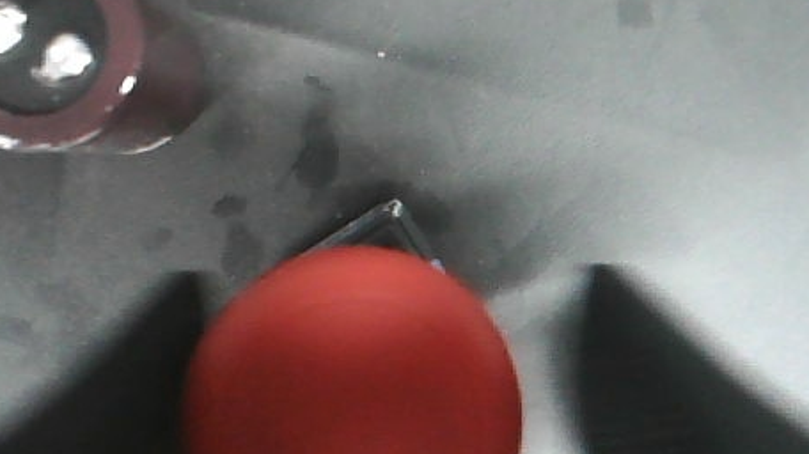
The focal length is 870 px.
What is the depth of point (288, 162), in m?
0.18
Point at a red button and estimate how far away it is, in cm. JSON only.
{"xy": [355, 414], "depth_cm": 9.3}
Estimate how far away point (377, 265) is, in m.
0.10
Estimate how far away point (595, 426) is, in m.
0.10
